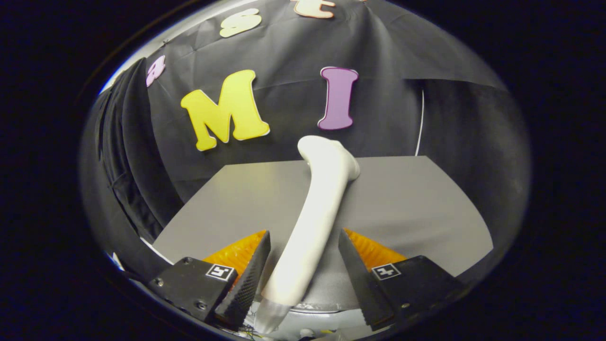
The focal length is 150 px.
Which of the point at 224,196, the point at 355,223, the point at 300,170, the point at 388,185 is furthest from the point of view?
the point at 300,170

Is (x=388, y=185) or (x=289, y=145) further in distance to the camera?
(x=289, y=145)

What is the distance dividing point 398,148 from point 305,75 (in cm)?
49.4

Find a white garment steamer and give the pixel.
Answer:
(322, 189)

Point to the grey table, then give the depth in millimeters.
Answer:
[407,203], 162 millimeters

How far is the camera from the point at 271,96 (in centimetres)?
46.5

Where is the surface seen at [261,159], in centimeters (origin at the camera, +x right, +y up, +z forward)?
(-19.0, 6.0, 60.6)

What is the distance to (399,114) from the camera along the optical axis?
0.469m

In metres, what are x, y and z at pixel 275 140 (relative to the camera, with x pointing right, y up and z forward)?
(-0.120, 0.141, 0.563)

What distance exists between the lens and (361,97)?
1.532 ft

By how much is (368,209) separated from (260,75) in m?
0.564

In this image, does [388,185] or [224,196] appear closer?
[388,185]

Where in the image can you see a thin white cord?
[421, 123]

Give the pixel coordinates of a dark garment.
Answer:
(125, 156)

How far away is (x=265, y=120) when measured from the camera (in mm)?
514

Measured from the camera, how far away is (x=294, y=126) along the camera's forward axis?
1.760ft

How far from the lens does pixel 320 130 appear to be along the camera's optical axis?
0.551 metres

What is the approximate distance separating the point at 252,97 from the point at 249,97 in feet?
0.037

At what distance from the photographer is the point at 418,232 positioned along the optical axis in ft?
0.392

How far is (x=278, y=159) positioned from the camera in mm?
609

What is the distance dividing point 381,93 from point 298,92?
0.308 m
